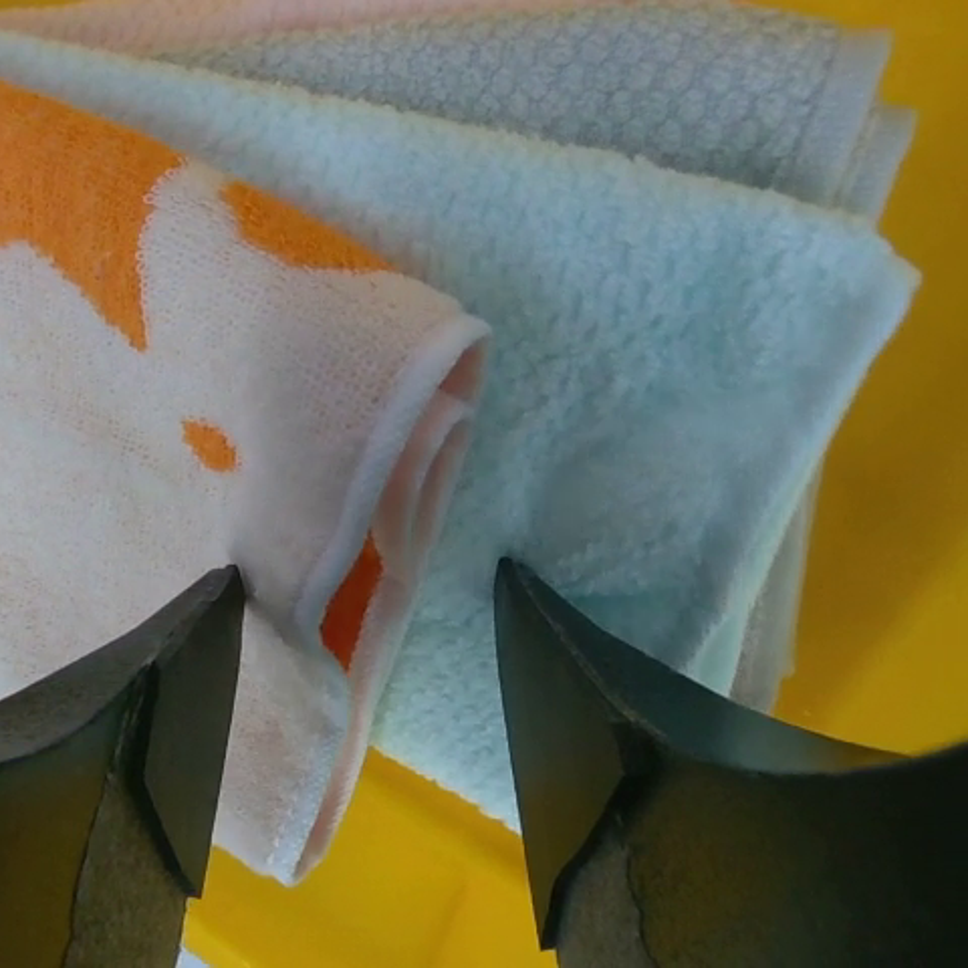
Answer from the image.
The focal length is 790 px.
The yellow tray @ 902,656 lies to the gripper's right.
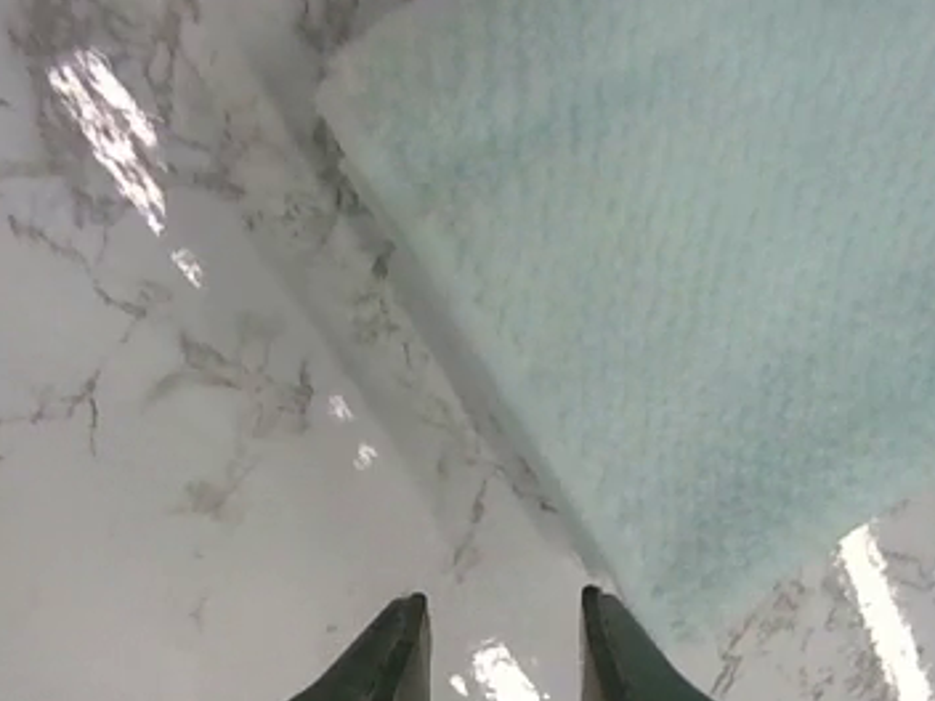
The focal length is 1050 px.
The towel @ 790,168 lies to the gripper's right.
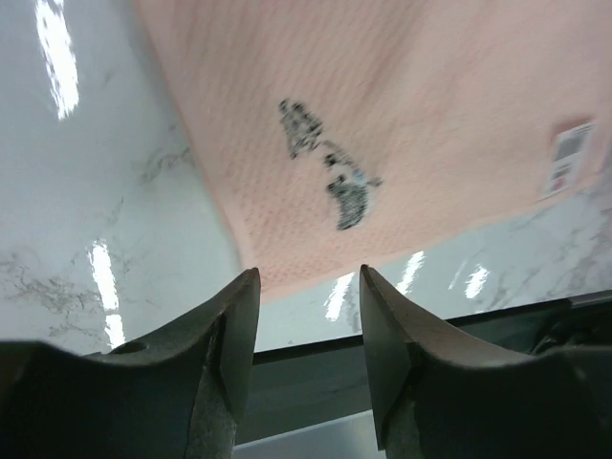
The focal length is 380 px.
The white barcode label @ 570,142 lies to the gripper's right.
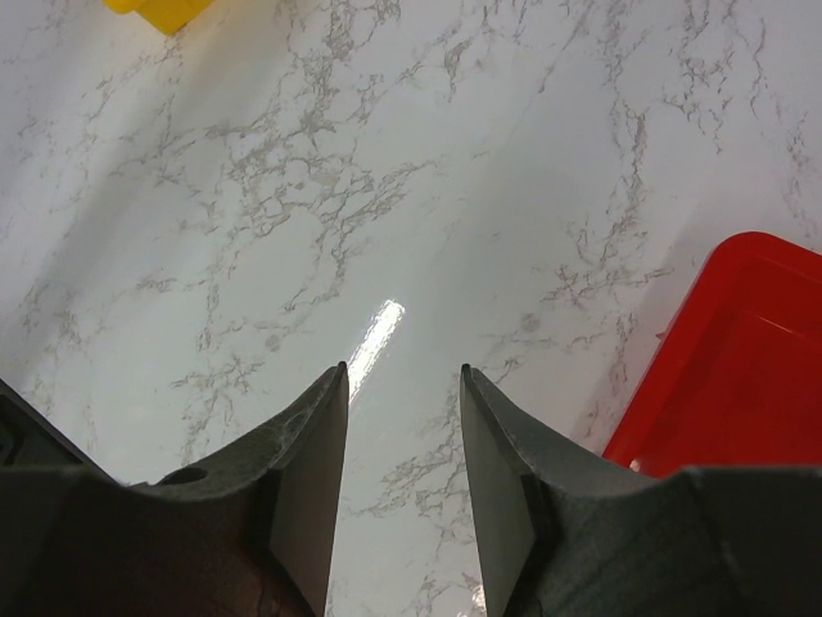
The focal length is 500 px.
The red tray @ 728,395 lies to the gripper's right.
